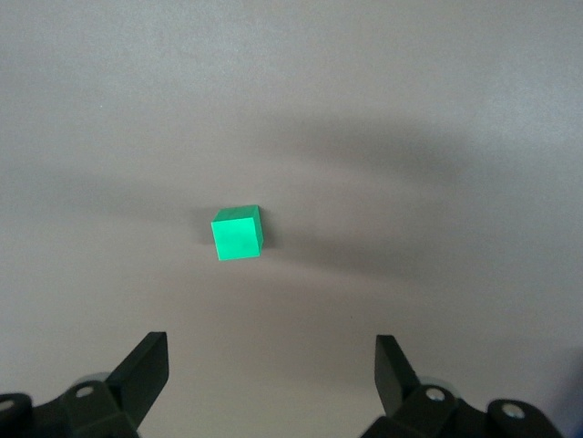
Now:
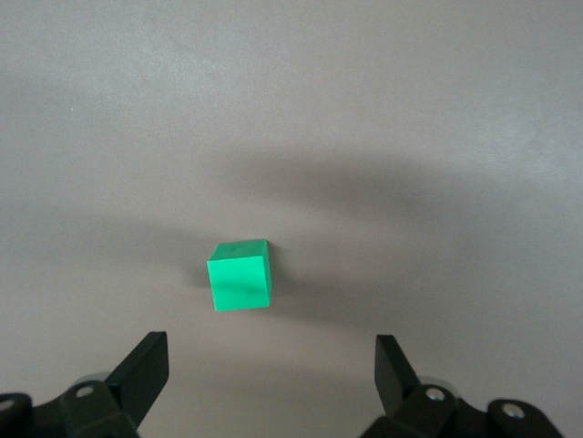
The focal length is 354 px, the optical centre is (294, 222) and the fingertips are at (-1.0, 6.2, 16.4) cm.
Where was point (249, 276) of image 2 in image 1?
[243, 234]
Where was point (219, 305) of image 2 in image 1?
[221, 255]
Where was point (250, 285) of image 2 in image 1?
[244, 240]
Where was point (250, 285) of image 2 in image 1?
[244, 240]
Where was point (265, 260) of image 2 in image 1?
[256, 221]
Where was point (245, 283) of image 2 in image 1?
[240, 238]
